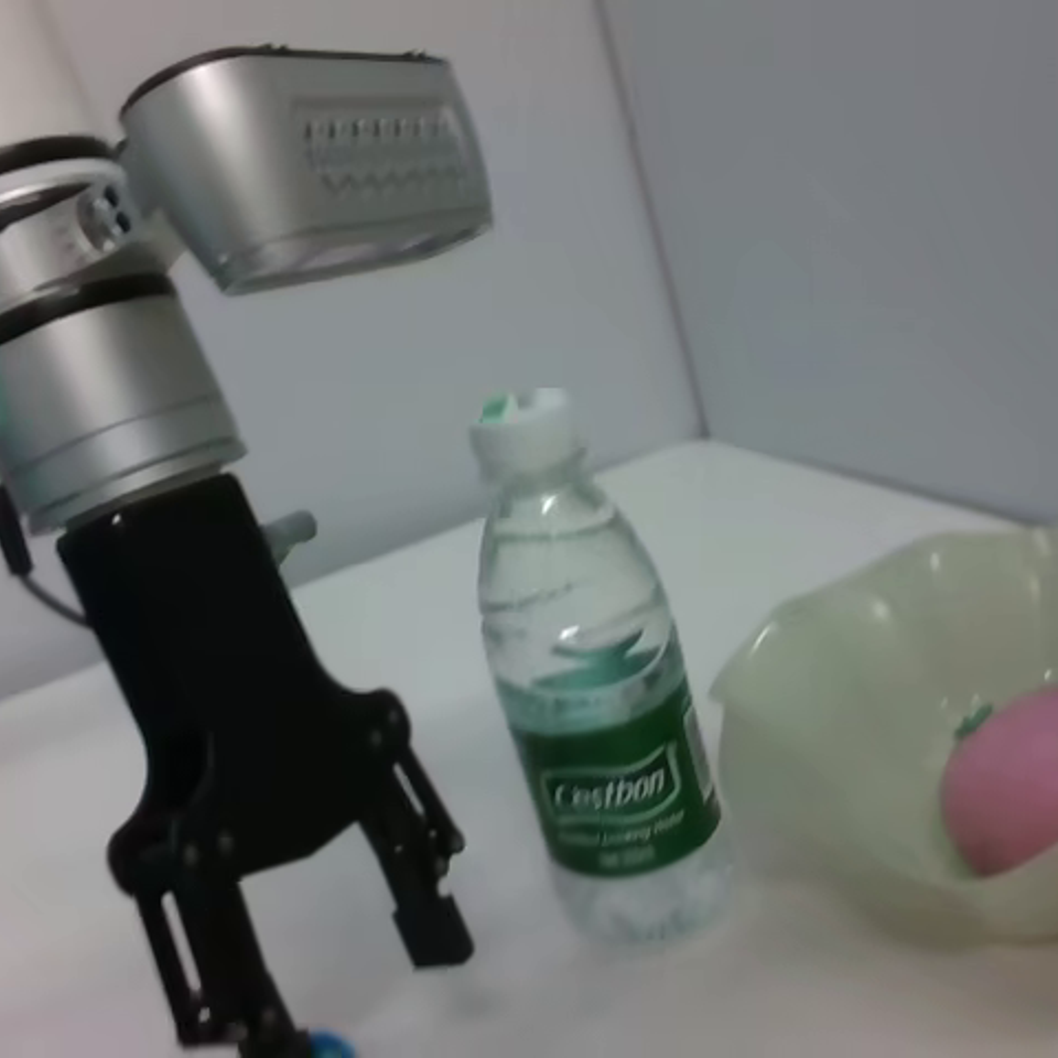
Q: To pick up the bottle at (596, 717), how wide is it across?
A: 5.7 cm wide.
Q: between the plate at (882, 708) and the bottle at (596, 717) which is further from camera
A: The plate, it's more distant.
